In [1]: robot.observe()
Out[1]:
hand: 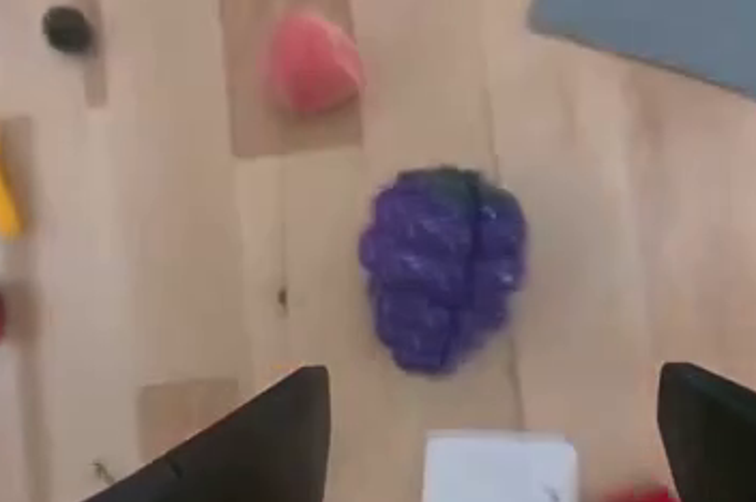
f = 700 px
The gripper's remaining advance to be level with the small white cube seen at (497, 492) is 8.9 cm.
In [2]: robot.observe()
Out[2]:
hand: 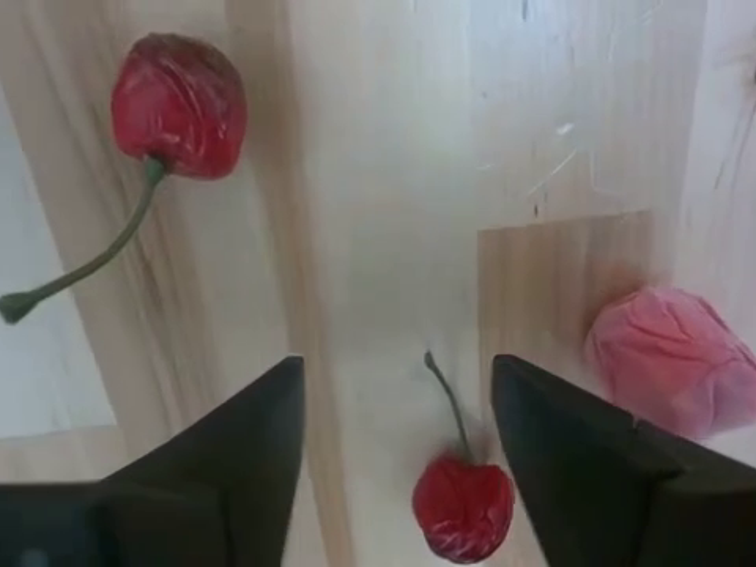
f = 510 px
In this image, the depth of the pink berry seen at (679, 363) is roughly 9.9 cm.
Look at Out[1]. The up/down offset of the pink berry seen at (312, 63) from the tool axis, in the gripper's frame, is 4.0 cm up.
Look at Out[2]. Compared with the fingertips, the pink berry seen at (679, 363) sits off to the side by 5.4 cm right.
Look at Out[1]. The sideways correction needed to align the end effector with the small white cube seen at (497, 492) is 1.1 cm right.
